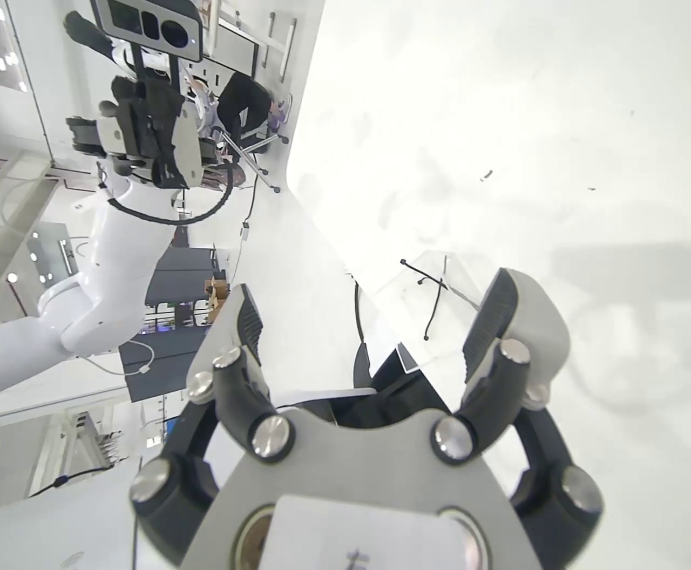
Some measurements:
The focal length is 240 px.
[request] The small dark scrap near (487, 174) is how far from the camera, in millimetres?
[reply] Approx. 219 mm
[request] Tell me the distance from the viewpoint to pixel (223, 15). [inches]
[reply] Approx. 78.6 in
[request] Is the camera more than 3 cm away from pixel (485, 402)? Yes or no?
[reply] Yes
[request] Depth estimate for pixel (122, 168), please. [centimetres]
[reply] Approx. 16.8 cm
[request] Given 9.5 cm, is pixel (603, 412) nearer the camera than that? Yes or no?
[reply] No
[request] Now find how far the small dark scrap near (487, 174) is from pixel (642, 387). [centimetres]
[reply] Approx. 18.4 cm
